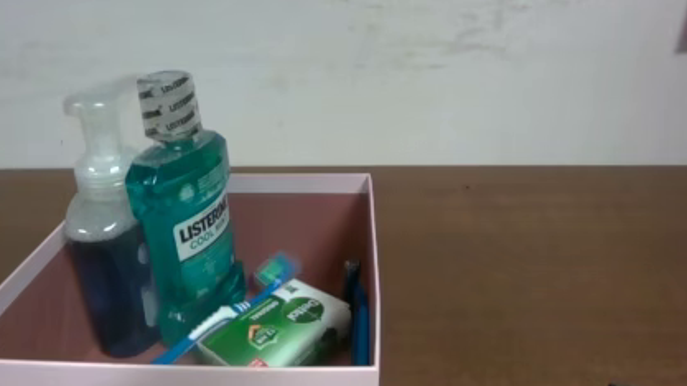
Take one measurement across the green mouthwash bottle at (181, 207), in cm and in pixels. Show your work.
True span ≈ 15.6 cm
Edge pixels: (163, 71), (197, 323)
Span in the image = √((197 − 163)² + (323 − 71)²) = 254 px
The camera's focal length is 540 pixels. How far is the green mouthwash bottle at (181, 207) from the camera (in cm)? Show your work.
Depth = focal length × true span / span in the image = 540 × 15.6 / 254 = 33.2 cm
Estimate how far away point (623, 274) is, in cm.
42.1
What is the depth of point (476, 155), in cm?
61.4
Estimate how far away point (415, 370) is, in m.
0.339
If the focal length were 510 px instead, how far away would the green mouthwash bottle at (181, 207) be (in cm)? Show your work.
Depth = focal length × true span / span in the image = 510 × 15.6 / 254 = 31.3 cm
